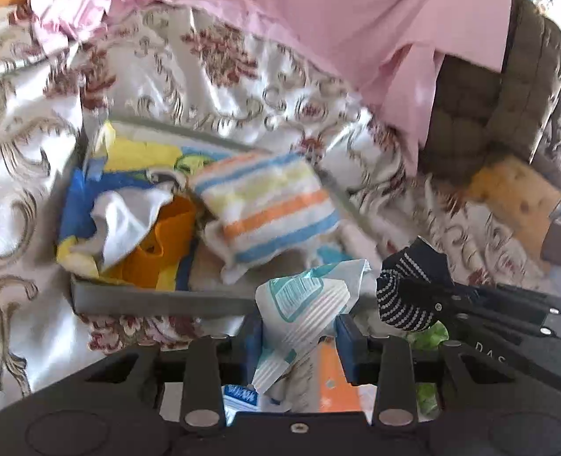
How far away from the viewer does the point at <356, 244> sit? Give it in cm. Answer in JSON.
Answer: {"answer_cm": 36}
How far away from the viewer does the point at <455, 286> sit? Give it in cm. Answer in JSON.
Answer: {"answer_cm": 19}
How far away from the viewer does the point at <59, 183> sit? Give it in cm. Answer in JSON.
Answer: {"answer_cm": 23}
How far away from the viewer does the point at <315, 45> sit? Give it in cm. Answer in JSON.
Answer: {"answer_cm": 85}
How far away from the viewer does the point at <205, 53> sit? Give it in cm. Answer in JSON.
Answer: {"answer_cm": 52}
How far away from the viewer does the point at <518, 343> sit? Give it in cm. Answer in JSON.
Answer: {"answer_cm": 13}
